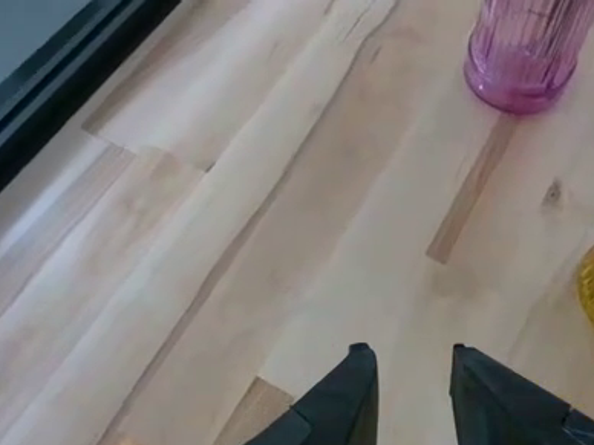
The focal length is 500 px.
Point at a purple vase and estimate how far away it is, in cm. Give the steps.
Pixel: (528, 32)
Edges: (476, 27), (575, 64)
Size in pixels = sqrt((575 - 476)^2 + (64 - 27)^2) = 106 px
Actual size: about 5.8 cm
Distance = focal length * actual size / size in pixels = 500 * 5.8 / 106 = 27.4 cm
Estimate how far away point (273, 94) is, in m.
0.304
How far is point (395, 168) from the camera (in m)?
0.284
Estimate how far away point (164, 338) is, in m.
0.247
